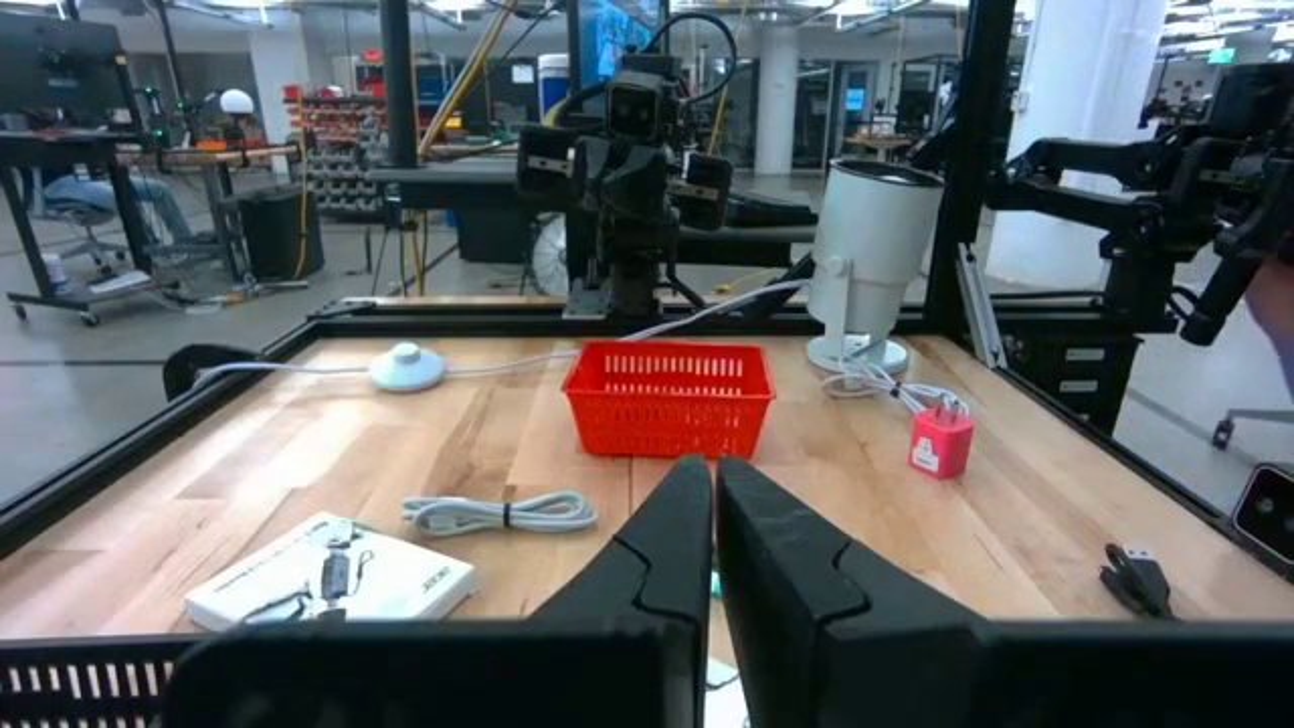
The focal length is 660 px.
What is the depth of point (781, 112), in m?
3.571
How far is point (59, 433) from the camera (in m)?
1.973
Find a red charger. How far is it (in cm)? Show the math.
Location: (941, 427)
Edge pixels: (935, 475), (946, 410)
Size in pixels = sqrt((946 - 935)**2 + (475 - 410)**2) = 66 px
Physical size ~ 5.0 cm
Depth = focal length * physical size / size in pixels = 660 * 5.0 / 66 = 50.0 cm
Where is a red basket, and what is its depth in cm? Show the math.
Location: (672, 401)
Edge pixels: (569, 399), (771, 399)
Size in pixels = 771 - 569 = 202 px
Physical size ~ 15.2 cm
Depth = focal length * physical size / size in pixels = 660 * 15.2 / 202 = 49.7 cm
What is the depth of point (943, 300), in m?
0.754
